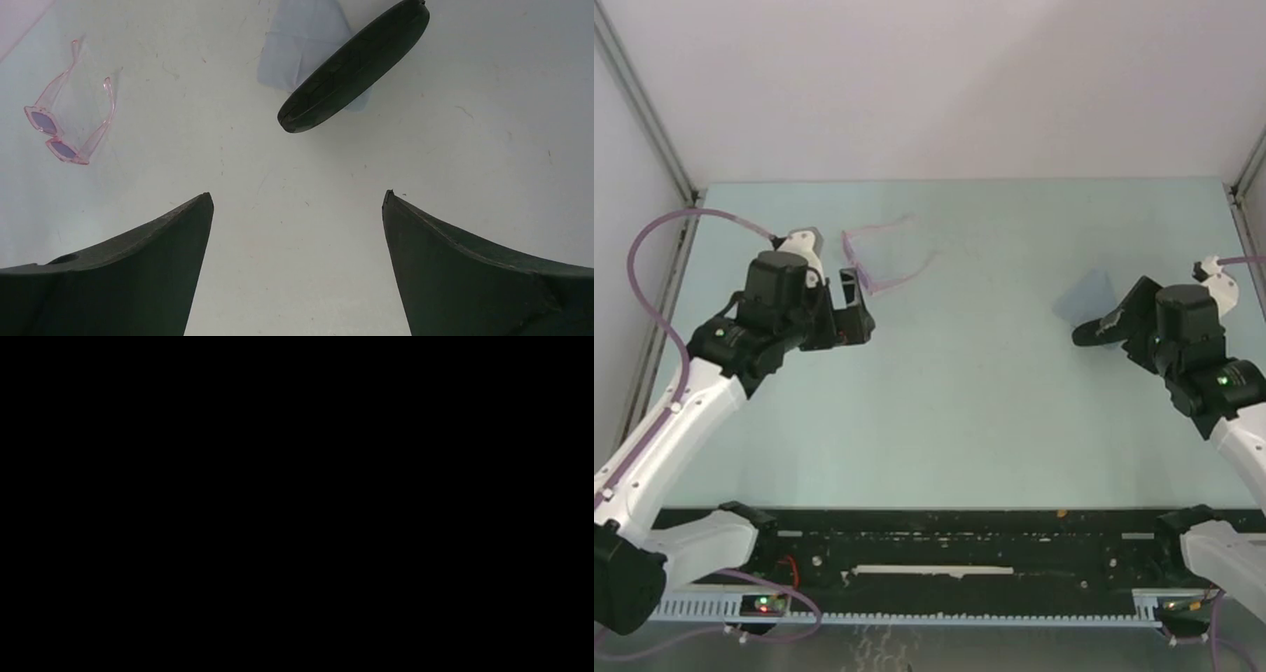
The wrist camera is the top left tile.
Question: What is the projected distance from the fingertips to the closed black oblong case at x=353, y=66 along the approach direction?
(a) 3.7 inches
(b) 5.5 inches
Answer: (b) 5.5 inches

Question: In this image, how far are the gripper's fingertips from the blue-grey cloth at x=302, y=38?
(a) 9.6 inches
(b) 5.6 inches
(c) 3.3 inches
Answer: (a) 9.6 inches

Question: Gripper needs to go left or right to reach the closed black oblong case at x=353, y=66?
(a) left
(b) right
Answer: (b) right

